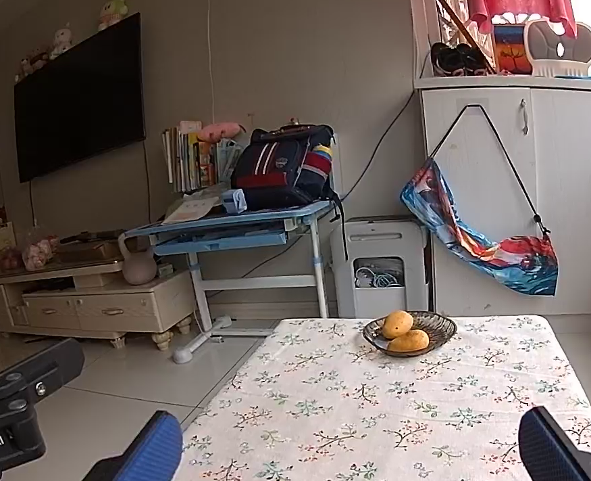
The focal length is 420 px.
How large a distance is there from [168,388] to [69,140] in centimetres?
162.2

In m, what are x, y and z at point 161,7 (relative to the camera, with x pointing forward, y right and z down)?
(1.848, -0.724, -1.226)

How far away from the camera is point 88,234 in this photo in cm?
208.9

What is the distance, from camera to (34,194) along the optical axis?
2.43 m

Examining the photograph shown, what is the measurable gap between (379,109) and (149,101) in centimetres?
115.8

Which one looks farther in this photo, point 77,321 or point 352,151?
point 77,321

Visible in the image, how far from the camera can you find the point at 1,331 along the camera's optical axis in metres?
2.36

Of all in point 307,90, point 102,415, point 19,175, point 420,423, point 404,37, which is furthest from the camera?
point 19,175

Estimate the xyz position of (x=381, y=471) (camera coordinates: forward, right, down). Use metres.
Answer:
(0.354, 0.081, 0.224)

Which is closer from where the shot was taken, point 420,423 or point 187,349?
point 420,423

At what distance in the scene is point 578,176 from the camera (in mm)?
1227

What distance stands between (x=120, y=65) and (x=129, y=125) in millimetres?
347

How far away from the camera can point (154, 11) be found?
1866mm

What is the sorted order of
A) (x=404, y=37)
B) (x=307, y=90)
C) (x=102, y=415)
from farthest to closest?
(x=307, y=90) → (x=404, y=37) → (x=102, y=415)

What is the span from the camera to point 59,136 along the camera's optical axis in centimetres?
218.5

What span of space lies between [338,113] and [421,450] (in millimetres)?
1538

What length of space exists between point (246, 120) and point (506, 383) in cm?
164.2

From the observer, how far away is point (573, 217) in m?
1.26

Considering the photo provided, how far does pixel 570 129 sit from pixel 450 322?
1.06 meters

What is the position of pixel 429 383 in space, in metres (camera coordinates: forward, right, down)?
(0.504, 0.175, 0.187)

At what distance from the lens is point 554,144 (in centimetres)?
123.7

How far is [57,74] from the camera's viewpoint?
2.11 metres

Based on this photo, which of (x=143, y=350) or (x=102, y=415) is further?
(x=143, y=350)
